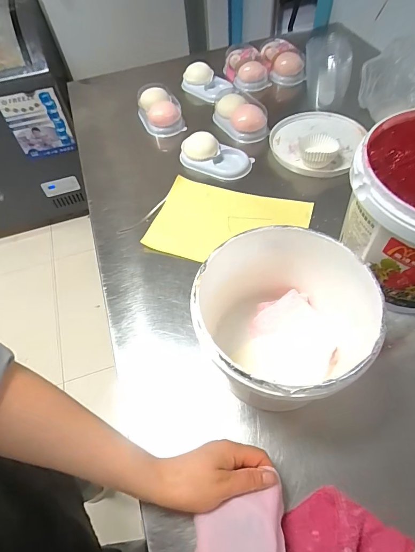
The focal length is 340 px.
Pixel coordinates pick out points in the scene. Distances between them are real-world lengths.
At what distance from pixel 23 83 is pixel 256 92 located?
826 millimetres

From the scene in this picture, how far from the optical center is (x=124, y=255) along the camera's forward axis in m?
0.554

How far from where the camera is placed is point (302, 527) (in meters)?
0.339

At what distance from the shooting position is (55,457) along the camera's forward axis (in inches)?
11.00

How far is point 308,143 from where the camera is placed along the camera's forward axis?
61.9cm

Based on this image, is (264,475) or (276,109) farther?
(276,109)

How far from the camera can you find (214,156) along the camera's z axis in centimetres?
65.8

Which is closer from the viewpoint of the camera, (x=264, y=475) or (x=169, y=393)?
(x=264, y=475)

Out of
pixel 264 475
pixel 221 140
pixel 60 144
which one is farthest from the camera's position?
pixel 60 144

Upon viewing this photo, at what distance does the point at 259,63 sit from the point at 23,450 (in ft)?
2.782

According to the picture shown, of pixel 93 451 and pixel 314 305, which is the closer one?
pixel 93 451

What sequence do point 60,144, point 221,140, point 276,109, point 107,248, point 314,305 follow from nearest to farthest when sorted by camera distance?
point 314,305 → point 107,248 → point 221,140 → point 276,109 → point 60,144

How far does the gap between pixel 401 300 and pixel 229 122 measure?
47.9 cm

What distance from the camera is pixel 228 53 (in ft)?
2.654

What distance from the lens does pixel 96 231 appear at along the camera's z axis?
59.4 centimetres

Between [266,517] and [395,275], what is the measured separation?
0.293 meters

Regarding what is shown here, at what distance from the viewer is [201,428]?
1.381ft

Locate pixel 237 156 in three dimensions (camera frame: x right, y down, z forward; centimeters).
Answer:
(5.7, -23.1, 65.2)

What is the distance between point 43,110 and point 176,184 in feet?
2.985

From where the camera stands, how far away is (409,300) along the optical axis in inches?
16.77

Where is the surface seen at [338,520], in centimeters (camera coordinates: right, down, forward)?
(12.9, 24.0, 33.1)

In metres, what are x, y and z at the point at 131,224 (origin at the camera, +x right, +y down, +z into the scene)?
(-0.133, -0.090, 0.589)

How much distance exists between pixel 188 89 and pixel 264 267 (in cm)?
60.1
